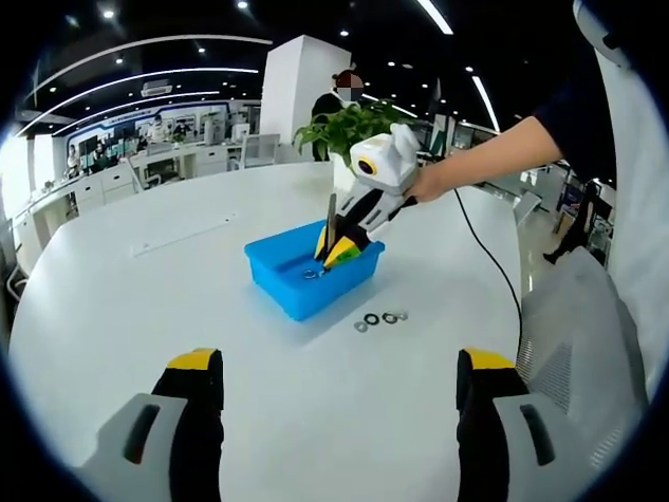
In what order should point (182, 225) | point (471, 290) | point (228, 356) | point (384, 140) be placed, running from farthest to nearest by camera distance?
point (182, 225), point (471, 290), point (384, 140), point (228, 356)

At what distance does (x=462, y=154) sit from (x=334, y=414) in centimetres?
35.3

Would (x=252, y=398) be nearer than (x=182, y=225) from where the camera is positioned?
Yes

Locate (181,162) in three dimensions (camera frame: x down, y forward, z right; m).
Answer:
(-1.309, 2.536, -2.265)

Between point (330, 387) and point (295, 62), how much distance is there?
3.625 metres

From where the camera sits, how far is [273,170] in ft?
3.263

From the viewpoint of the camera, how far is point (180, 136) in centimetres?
380.2

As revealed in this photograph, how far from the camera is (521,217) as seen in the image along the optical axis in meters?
0.794

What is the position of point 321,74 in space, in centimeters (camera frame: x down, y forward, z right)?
(-270.2, 263.3, -20.8)

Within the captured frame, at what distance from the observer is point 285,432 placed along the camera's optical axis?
0.135 m

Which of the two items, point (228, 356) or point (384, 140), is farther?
point (384, 140)

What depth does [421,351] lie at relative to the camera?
22.1 centimetres

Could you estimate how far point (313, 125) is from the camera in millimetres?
675

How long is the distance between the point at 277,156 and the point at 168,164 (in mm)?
1917

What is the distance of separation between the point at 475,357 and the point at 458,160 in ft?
0.916

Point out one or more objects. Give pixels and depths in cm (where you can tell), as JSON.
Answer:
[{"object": "black cable", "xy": [496, 262]}, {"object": "potted plant", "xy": [350, 125], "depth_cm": 62.4}]

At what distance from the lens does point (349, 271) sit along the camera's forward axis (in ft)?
0.922

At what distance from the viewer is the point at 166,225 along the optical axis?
0.420 m
